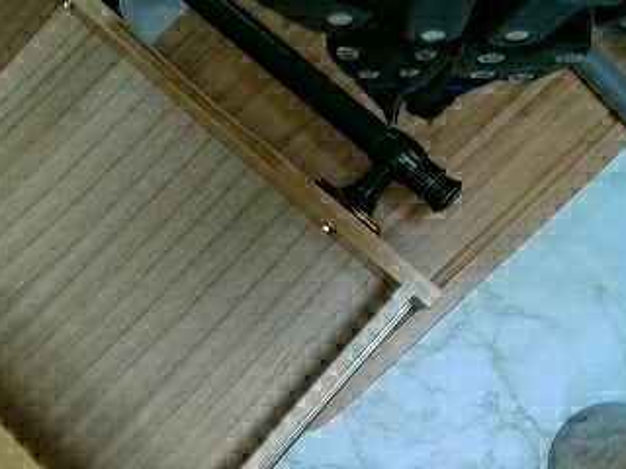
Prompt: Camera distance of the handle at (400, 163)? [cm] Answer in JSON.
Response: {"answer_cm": 36.1}

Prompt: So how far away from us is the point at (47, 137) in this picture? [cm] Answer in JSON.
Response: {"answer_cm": 43.6}

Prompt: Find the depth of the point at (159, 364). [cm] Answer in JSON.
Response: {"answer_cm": 41.5}

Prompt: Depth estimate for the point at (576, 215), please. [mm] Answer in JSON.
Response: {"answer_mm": 427}

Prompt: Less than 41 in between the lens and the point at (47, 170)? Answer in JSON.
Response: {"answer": true}

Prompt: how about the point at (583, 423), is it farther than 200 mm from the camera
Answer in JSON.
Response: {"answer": true}

